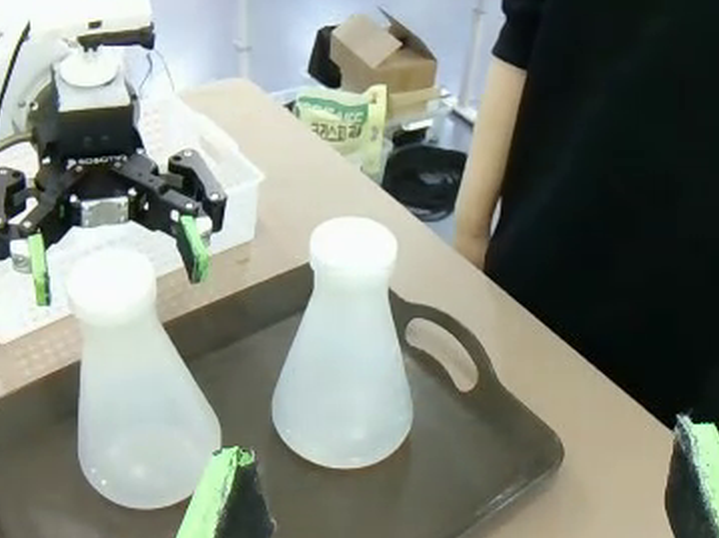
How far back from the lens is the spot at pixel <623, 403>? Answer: 0.568 metres
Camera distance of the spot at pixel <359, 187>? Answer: 0.798 metres
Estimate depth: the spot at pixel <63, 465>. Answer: 0.492 metres
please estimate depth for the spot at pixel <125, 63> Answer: 0.436 metres
